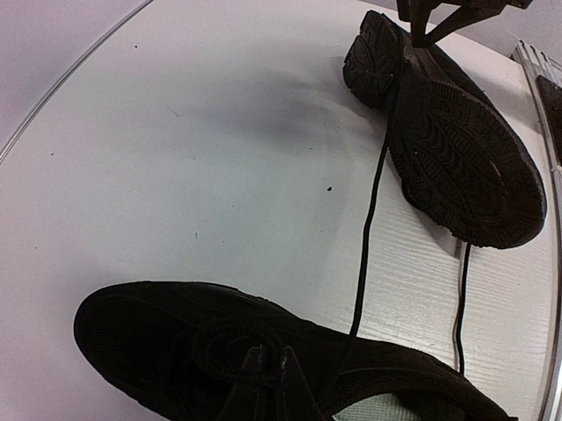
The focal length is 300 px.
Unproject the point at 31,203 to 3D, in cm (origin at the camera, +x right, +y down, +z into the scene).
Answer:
(-27.8, -0.2, 26.6)

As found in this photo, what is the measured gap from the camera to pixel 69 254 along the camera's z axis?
0.24m

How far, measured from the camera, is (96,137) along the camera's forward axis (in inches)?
11.85

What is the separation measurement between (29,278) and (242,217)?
233mm

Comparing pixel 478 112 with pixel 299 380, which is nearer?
pixel 299 380

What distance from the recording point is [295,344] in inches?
5.63

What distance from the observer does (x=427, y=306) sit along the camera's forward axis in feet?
0.71

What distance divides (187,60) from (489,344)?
46.4cm

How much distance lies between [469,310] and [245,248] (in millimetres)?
205

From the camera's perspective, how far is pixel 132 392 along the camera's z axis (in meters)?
0.14

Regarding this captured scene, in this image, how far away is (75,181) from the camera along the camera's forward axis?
0.903ft

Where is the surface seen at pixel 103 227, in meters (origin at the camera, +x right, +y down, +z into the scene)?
(-0.162, 0.021, 0.252)

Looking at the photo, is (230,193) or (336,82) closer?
(230,193)

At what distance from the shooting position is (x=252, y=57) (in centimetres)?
35.1

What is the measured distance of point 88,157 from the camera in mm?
289

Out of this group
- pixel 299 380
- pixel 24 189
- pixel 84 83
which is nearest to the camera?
pixel 299 380

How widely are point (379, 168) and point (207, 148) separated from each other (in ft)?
0.56
